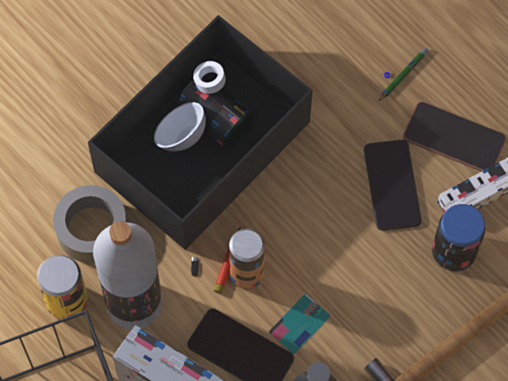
the phone at pixel <454, 136> distance from lens	2.67 metres
the card at pixel <299, 324> → the pen at pixel <404, 73> length	0.46 metres
the jar at pixel <458, 237> → the phone at pixel <454, 136> length	0.25 metres
the point at <250, 361> / the point at <100, 223> distance	0.33 metres
depth of the card at pixel <299, 324>	2.55 metres
the jar at pixel <458, 237> depth (from camera)	2.48 metres
